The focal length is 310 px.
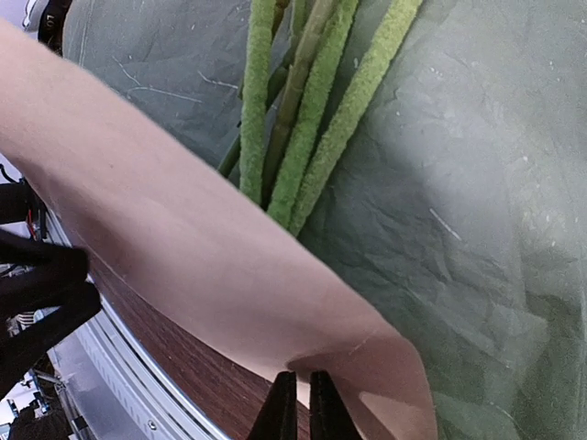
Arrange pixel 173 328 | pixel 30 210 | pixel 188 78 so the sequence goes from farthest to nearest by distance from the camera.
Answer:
1. pixel 30 210
2. pixel 173 328
3. pixel 188 78

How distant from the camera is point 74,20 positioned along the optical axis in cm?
20.7

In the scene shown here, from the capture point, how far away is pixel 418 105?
0.249ft

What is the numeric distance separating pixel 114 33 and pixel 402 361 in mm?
247

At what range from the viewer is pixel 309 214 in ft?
0.320

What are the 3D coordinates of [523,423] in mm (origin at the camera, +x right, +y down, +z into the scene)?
(71, 65, 65)

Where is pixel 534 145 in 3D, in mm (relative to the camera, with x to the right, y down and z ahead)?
(59, -18, 60)

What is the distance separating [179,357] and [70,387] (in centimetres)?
58.4

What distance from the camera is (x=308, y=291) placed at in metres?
0.086

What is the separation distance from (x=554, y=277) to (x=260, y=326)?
9.1 centimetres

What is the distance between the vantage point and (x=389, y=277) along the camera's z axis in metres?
0.087

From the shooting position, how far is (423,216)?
3.14 inches

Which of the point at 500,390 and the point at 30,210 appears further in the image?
the point at 30,210

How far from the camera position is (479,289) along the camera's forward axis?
7.3 centimetres

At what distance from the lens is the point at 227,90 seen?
0.369 ft

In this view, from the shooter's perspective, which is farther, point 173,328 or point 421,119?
point 173,328

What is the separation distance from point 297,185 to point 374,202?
23 mm
